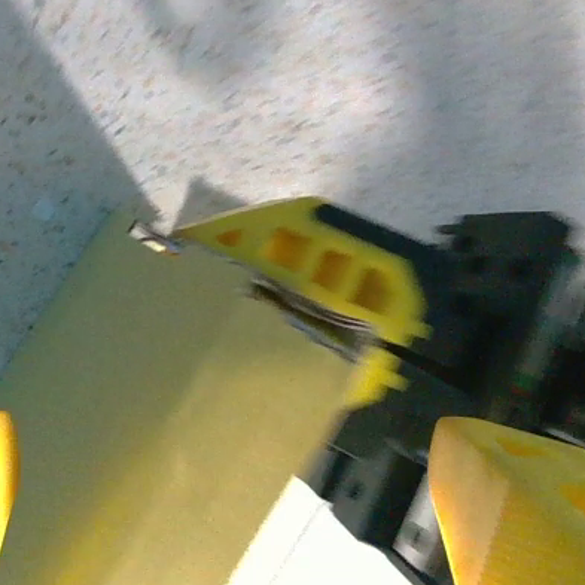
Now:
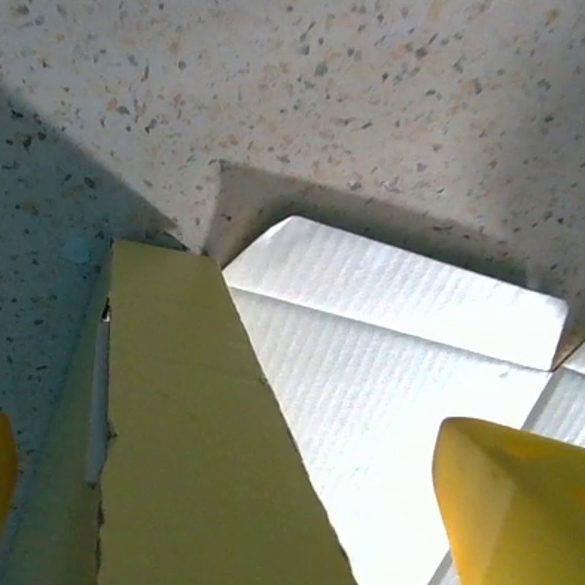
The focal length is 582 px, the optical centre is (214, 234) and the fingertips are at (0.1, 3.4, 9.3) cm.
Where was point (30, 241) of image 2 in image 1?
[10, 195]
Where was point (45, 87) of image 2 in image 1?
[57, 82]
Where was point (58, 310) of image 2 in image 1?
[16, 255]
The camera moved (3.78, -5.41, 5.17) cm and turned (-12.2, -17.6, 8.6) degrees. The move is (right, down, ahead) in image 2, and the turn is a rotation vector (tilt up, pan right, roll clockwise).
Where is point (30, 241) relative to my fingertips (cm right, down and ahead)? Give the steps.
In image 1: (10, 195)
Lens distortion: small
Corrected for the turn = (10, 195) rotated by (12.2, 17.6, -8.6) degrees = (181, 90)
Parallax in x = 181 - 30 = 151 px
Pixels from centre = 181 - 214 = -33 px
Depth = (focal length * move right - pixels from centre * move ahead) / parallax = (582 * 3.78 - (-33) * 5.17) / 151 = (2199.96 - (-170.61)) / 151 = 2370.57 / 151 = 15.7 cm
Right of the camera = (x - centre x) * depth / focal length = (30 - 214) * 15.7 / 582 = -5.0 cm
Down from the camera = (y - centre y) * depth / focal length = (241 - 234) * 15.7 / 582 = 0.2 cm
From the fingertips = (right, down, depth) - fingertips = (-5.0, 0.2, 15.7) - (0.1, 3.4, 9.3) = (-5.1, -3.2, 6.4) cm
Would the fingertips close on that exact spot? no
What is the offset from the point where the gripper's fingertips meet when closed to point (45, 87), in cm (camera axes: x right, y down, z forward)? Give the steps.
In image 1: (57, 82)
Lens distortion: small
Corrected for the turn = (57, 82) rotated by (12.2, 17.6, -8.6) degrees = (203, -38)
Parallax in x = 203 - 45 = 158 px
Pixels from centre = 203 - 214 = -11 px
Depth = (focal length * move right - pixels from centre * move ahead) / parallax = (582 * 3.78 - (-11) * 5.17) / 158 = (2199.96 - (-56.87)) / 158 = 2256.83 / 158 = 14.3 cm
Right of the camera = (x - centre x) * depth / focal length = (45 - 214) * 14.3 / 582 = -4.2 cm
Down from the camera = (y - centre y) * depth / focal length = (87 - 234) * 14.3 / 582 = -3.6 cm
From the fingertips = (right, down, depth) - fingertips = (-4.2, -3.6, 14.3) - (0.1, 3.4, 9.3) = (-4.3, -7.0, 5.0) cm
Would the fingertips close on that exact spot? no
